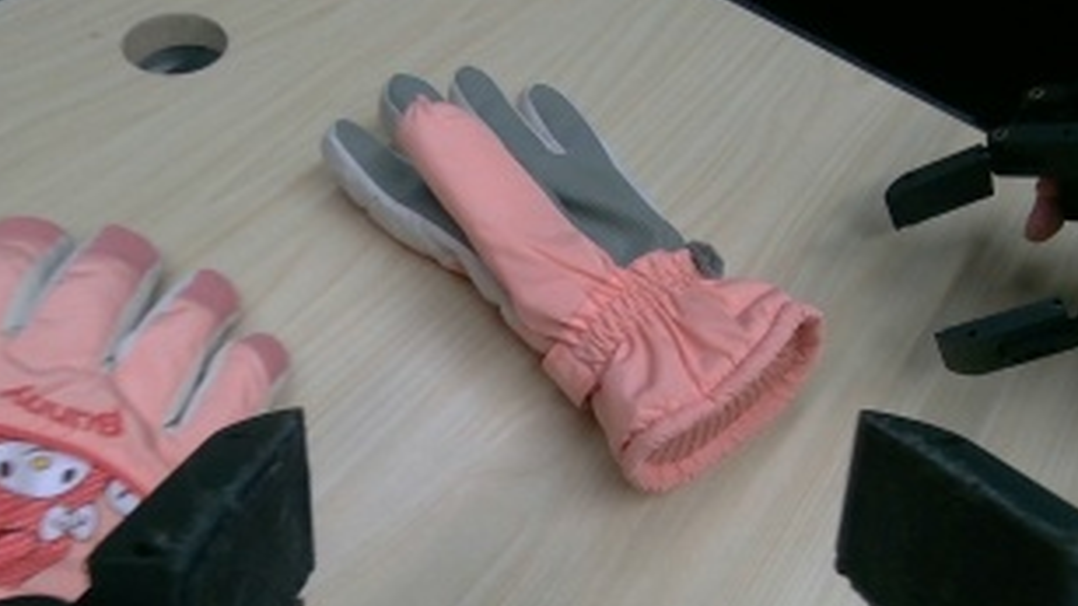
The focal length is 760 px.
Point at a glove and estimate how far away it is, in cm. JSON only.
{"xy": [673, 348], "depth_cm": 25.4}
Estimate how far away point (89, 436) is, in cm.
22.6
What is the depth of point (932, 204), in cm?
32.5
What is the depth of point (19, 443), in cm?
21.8
